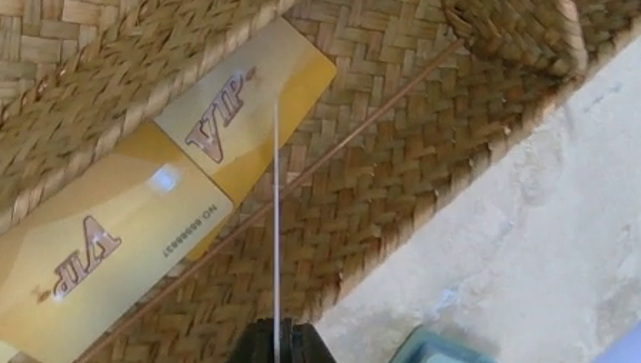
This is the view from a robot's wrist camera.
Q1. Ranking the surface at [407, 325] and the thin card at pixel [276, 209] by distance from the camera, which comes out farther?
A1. The surface at [407, 325].

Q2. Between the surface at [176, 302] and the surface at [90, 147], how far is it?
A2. Around 100 mm.

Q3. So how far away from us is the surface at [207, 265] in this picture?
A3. Around 221 mm.

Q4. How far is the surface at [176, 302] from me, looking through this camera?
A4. Around 215 mm.

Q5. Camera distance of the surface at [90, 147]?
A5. Around 128 mm.

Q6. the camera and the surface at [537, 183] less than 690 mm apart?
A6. Yes.

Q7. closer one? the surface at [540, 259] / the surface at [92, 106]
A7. The surface at [92, 106].

